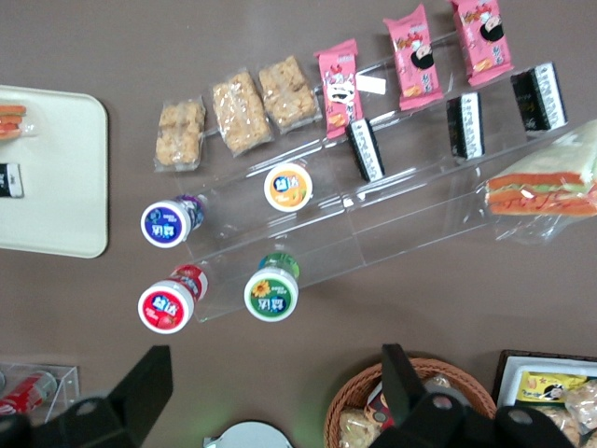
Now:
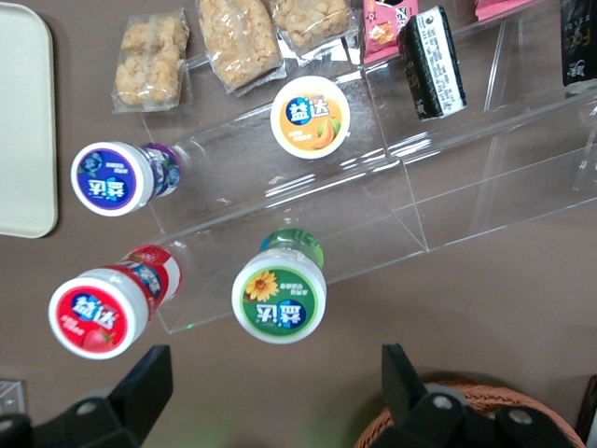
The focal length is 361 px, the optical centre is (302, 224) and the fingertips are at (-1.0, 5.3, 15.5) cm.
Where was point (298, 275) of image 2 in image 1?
[280, 283]
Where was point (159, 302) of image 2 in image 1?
[197, 300]
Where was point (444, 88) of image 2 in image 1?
[370, 165]
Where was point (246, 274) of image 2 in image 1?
[252, 283]
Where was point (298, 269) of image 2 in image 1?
[281, 279]
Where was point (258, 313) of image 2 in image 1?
[259, 304]
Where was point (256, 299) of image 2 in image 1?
[258, 296]
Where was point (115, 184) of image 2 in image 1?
[168, 228]
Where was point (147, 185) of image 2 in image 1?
[188, 228]
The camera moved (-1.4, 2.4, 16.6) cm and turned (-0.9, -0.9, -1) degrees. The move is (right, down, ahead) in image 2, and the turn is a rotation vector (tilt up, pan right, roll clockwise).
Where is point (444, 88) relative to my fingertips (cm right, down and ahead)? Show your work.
Match in image 1: (370, 165)
Lens distortion: small
Without the rotation = (370, 165) rotated by (0.9, 0.9, 1) degrees = (377, 160)
Disparity in y = 160 - 88 = 72 px
Pixels from centre = 160 - 224 = -64 px
Depth = (focal length * move down - pixels from centre * move ahead) / disparity = (361 * 2.4 - (-64) * 16.6) / 72 = (866.4 - (-1062.4)) / 72 = 1928.8 / 72 = 26.8 cm
Right of the camera = (x - centre x) * depth / focal length = (444 - 302) * 26.8 / 361 = 10.5 cm
Down from the camera = (y - centre y) * depth / focal length = (88 - 224) * 26.8 / 361 = -10.1 cm
From the fingertips = (right, down, depth) - fingertips = (10.5, -10.1, 26.8) - (-1.0, 5.3, 15.5) = (11.5, -15.4, 11.3) cm
Is that point where the fingertips would close? no
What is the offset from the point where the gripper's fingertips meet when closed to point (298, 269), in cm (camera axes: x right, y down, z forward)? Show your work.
Match in image 1: (281, 279)
Lens distortion: small
Without the rotation = (281, 279) rotated by (0.9, 0.9, 1) degrees = (286, 273)
Disparity in x = 286 - 298 = -12 px
Pixels from centre = 286 - 302 = -16 px
Depth = (focal length * move right - pixels from centre * move ahead) / disparity = (361 * (-1.4) - (-16) * 16.6) / (-12) = (-505.4 - (-265.6)) / (-12) = -239.8 / (-12) = 20.0 cm
Right of the camera = (x - centre x) * depth / focal length = (298 - 302) * 20.0 / 361 = -0.2 cm
Down from the camera = (y - centre y) * depth / focal length = (269 - 224) * 20.0 / 361 = 2.5 cm
From the fingertips = (right, down, depth) - fingertips = (-0.2, 2.5, 20.0) - (-1.0, 5.3, 15.5) = (0.8, -2.8, 4.5) cm
Is that point where the fingertips would close? no
